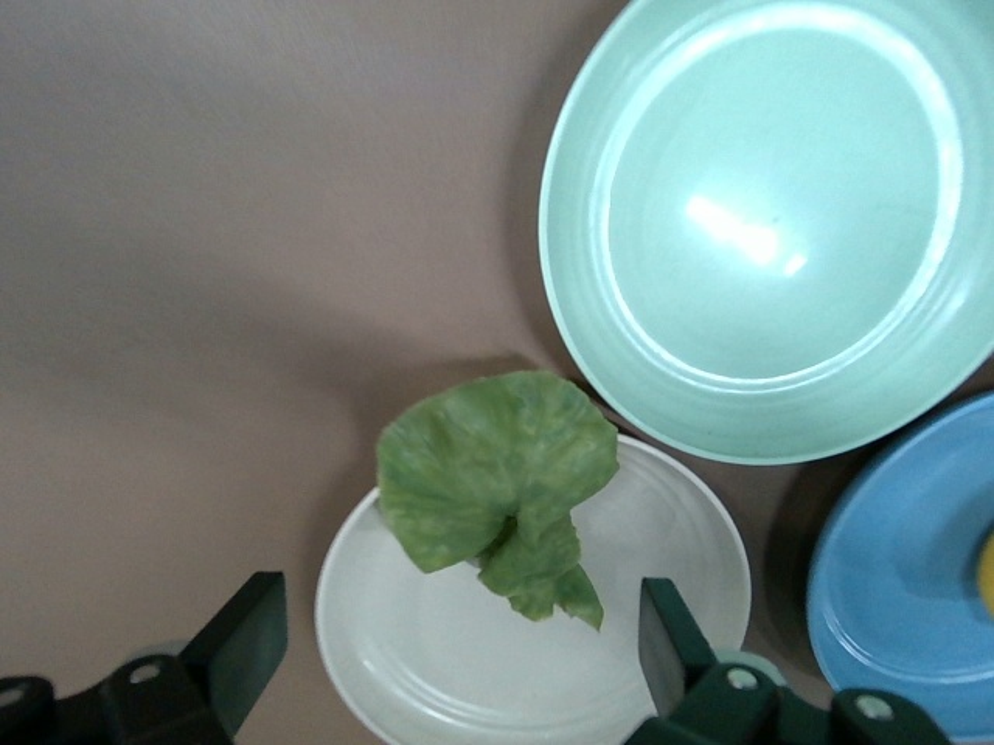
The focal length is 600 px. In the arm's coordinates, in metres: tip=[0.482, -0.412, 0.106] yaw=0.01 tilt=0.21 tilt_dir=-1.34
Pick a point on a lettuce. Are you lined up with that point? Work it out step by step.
Lettuce: pixel (499, 481)
Going straight down, the gripper lands at: (465, 487)
Gap right in the picture ≈ 0.013 m
Gap up in the picture ≈ 0.002 m
Picture right, in the arm's axes = (cos(yaw), sin(yaw)) = (cos(0.01), sin(0.01)) = (1.000, 0.010)
Picture up, in the arm's axes = (-sin(yaw), cos(yaw)) = (-0.010, 1.000)
Move = gap right × picture right + gap up × picture up = 0.013 × (1.000, 0.010) + 0.002 × (-0.010, 1.000) = (0.013, 0.002) m
Goal = tip + move = (0.482, -0.412) + (0.013, 0.002) = (0.495, -0.410) m
Length of the move = √(0.013² + 0.002²) = 0.013 m
Lined up (within 0.02 m)? 0.013 < 0.02, so yes
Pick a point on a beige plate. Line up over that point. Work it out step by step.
Beige plate: pixel (668, 544)
Going straight down, the gripper lands at: (465, 487)
Gap right in the picture ≈ 0.093 m
Gap up in the picture ≈ -0.049 m
Picture right, in the arm's axes = (cos(yaw), sin(yaw)) = (cos(0.01), sin(0.01)) = (1.000, 0.010)
Picture up, in the arm's axes = (-sin(yaw), cos(yaw)) = (-0.010, 1.000)
Move = gap right × picture right + gap up × picture up = 0.093 × (1.000, 0.010) + (-0.049) × (-0.010, 1.000) = (0.093, -0.048) m
Goal = tip + move = (0.482, -0.412) + (0.093, -0.048) = (0.575, -0.460) m
Length of the move = √(0.093² + (-0.048)²) = 0.105 m
Lined up before moving (within 0.02 m)? 0.105 ≥ 0.02, so no
